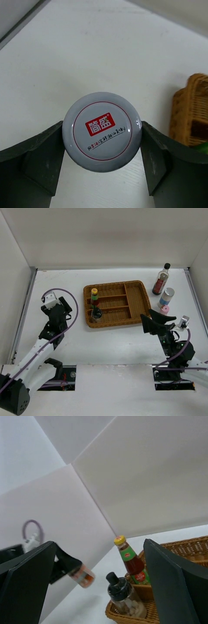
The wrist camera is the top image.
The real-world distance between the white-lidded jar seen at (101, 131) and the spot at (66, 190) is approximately 187 mm.
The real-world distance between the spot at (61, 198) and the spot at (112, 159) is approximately 188 mm.
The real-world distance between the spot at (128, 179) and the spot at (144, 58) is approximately 269 mm.
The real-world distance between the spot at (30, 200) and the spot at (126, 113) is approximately 85 mm.
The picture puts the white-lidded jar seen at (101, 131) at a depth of 130 mm.
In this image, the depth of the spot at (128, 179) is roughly 284 mm.
